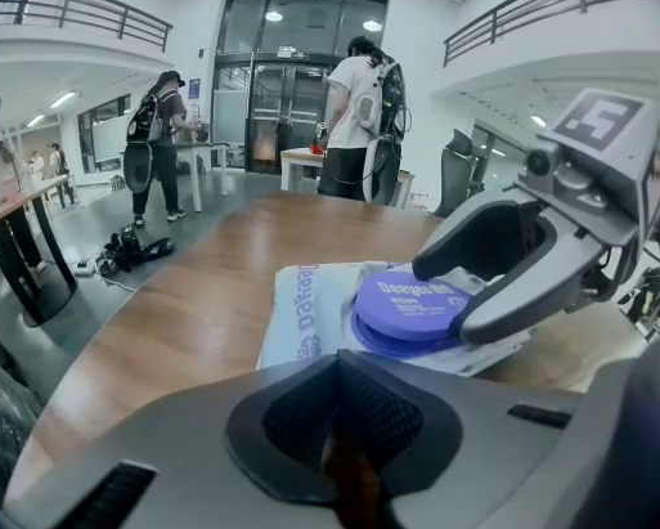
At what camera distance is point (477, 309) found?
83mm

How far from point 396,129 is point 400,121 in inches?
1.86

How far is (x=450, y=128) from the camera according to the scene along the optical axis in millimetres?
3188

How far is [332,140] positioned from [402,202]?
0.744 metres

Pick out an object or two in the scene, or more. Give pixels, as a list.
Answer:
- wet wipes pack [304,321]
- round purple lid [412,308]

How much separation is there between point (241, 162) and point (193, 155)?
100.03 inches

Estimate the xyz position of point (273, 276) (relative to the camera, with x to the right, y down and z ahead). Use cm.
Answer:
(-6.2, 1.3, 20.9)

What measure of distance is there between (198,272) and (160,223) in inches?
88.01

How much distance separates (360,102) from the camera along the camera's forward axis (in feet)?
2.518

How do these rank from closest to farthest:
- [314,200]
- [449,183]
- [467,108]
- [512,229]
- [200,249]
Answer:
[512,229] < [200,249] < [314,200] < [449,183] < [467,108]

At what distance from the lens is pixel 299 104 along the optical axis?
3197 millimetres

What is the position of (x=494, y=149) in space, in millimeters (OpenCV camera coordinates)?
(4188, -2914, 3571)

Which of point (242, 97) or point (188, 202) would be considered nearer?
point (188, 202)

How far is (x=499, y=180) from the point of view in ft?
13.107

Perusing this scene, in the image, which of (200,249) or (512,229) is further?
(200,249)

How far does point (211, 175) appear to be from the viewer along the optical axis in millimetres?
3345

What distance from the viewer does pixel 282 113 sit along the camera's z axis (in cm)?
329.0

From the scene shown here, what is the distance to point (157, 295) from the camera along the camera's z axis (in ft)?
0.504
